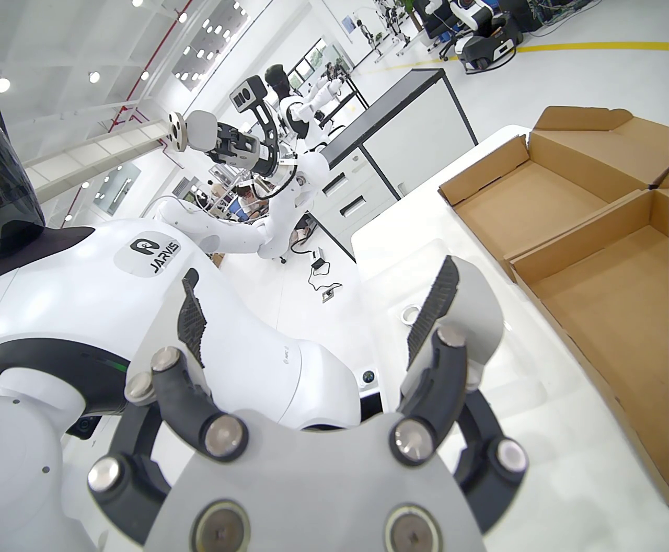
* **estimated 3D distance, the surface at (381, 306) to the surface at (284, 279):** 8 feet
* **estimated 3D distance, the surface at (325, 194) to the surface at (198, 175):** 19 feet
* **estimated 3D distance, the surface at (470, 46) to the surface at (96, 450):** 21 feet
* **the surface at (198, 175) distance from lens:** 19 feet
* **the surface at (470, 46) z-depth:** 9 feet
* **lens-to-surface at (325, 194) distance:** 3 feet
